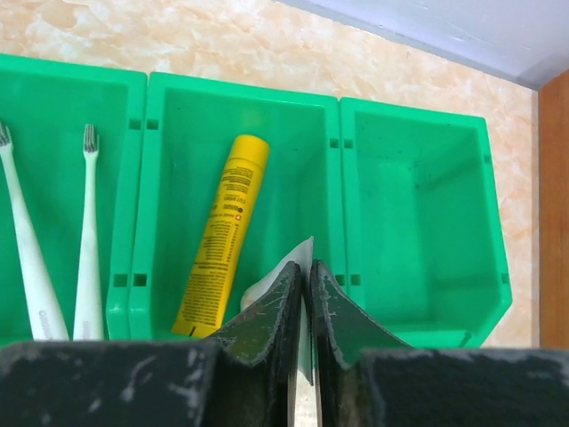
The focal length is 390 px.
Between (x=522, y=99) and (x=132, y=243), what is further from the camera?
(x=522, y=99)

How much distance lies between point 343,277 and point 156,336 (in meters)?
0.12

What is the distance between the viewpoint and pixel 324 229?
0.796ft

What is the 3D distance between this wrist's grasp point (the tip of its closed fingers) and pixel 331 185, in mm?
105

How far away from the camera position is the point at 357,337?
0.252 ft

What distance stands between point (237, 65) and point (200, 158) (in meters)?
0.10

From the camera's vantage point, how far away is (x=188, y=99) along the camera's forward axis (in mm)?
249

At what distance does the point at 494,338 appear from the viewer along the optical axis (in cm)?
32.6

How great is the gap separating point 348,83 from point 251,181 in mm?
152

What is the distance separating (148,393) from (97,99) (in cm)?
25.9

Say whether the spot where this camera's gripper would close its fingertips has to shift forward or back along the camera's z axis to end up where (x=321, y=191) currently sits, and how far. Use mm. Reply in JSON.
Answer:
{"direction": "forward", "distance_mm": 105}

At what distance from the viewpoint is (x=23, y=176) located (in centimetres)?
28.2

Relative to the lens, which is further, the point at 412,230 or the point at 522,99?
the point at 522,99

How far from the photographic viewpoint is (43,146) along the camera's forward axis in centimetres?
28.7

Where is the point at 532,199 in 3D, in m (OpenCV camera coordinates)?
(0.254, -0.014, 0.372)

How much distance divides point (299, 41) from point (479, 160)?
0.20 meters

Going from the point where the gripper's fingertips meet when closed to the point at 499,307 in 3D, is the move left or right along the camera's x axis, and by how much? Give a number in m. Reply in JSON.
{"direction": "right", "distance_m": 0.139}

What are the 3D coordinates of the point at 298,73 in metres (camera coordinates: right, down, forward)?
(0.013, -0.128, 0.351)

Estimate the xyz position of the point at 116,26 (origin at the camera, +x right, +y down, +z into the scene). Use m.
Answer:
(-0.138, -0.154, 0.327)

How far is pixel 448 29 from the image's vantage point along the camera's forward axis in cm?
37.9

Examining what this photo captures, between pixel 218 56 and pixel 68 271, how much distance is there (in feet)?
0.68

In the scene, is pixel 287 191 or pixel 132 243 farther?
pixel 287 191

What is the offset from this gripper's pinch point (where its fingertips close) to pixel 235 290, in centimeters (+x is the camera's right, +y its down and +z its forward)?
(-4.5, 3.6, 14.1)

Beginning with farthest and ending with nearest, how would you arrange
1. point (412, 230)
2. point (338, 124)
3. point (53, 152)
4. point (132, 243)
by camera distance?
point (412, 230)
point (53, 152)
point (338, 124)
point (132, 243)

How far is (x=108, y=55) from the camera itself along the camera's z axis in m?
0.32

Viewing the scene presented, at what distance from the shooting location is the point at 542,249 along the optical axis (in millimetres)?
354

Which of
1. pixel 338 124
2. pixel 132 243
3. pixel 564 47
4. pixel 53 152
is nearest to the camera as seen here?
pixel 132 243
